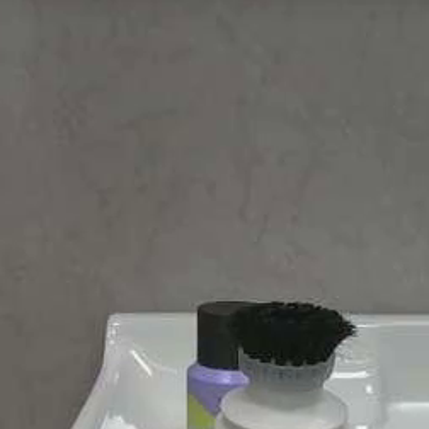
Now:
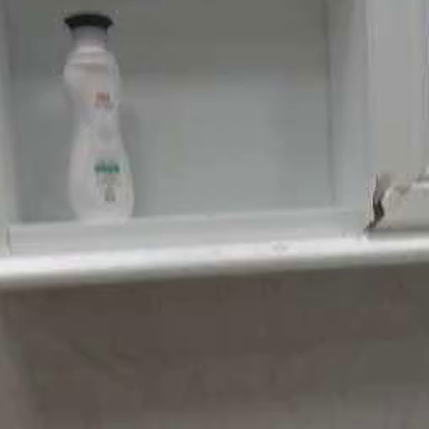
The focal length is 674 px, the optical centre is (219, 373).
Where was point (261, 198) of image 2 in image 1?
out of view
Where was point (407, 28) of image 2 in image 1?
out of view
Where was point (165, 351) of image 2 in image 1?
out of view
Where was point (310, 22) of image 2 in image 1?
out of view
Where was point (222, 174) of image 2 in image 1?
out of view
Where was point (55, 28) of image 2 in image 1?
out of view
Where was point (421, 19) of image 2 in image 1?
out of view
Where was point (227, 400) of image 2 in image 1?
out of view
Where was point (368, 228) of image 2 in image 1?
out of view
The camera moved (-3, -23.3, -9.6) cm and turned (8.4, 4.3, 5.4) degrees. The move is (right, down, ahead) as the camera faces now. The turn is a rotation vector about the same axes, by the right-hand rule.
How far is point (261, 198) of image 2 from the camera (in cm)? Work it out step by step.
In image 1: out of view, so can't triangulate
Estimated depth ≈ 58.1 cm
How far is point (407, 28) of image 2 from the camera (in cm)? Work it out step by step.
In image 1: out of view, so can't triangulate
Estimated depth ≈ 46.4 cm
